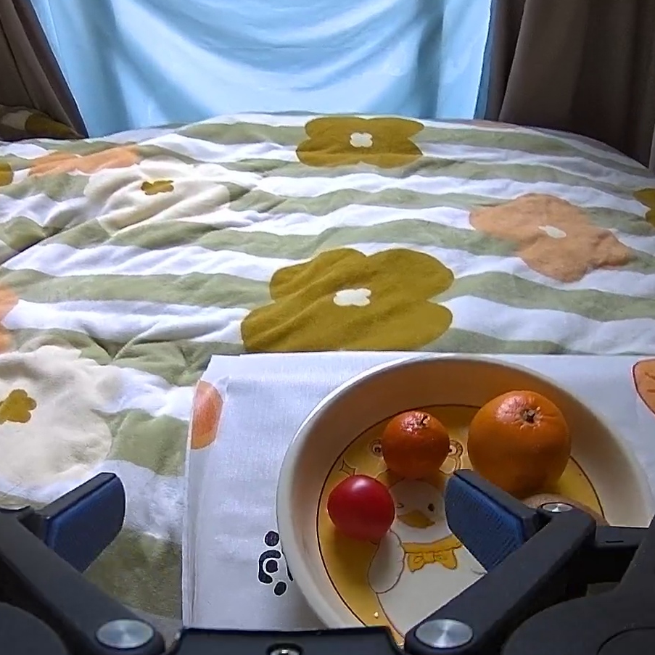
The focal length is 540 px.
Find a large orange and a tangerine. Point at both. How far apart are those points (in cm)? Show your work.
Large orange: at (521, 437), depth ≈ 25.2 cm
Tangerine: at (416, 443), depth ≈ 27.1 cm
Offset in the image plane ≈ 5.1 cm
Depth offset = 27.1 − 25.2 = 1.9 cm
Total distance = √(offset in the image plane² + depth offset²) = √(5.1² + 1.9²) = 5.4 cm
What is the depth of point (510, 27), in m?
1.17
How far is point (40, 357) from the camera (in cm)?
64.6
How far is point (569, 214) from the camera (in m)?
0.87
